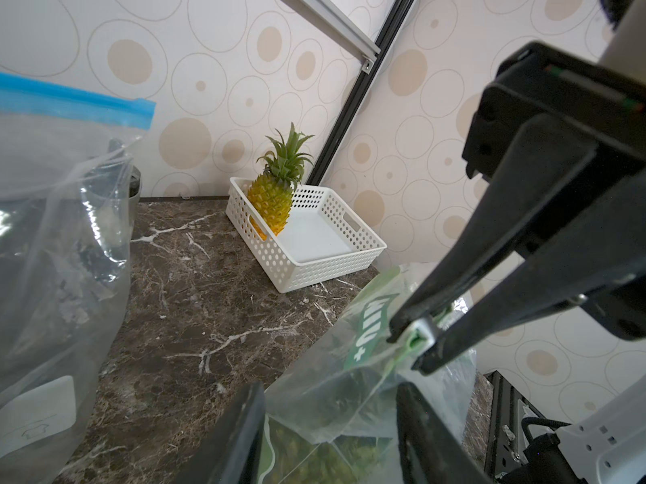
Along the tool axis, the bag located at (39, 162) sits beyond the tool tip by 4.3 centimetres.
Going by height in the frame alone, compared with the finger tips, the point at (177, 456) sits lower.
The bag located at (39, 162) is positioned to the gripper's left.
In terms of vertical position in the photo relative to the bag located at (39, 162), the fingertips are further down.
